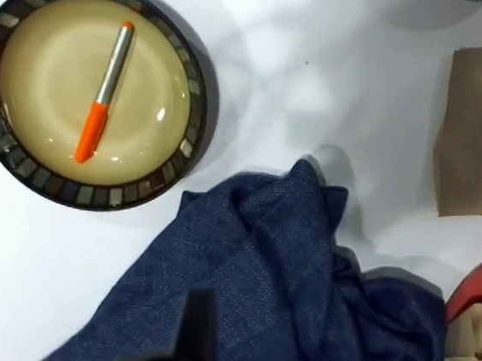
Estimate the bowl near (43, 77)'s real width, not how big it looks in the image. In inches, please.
7.9 inches

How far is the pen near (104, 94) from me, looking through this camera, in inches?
22.7 inches

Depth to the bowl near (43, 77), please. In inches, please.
22.4 inches

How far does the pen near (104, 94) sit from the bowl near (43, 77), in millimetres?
55 millimetres

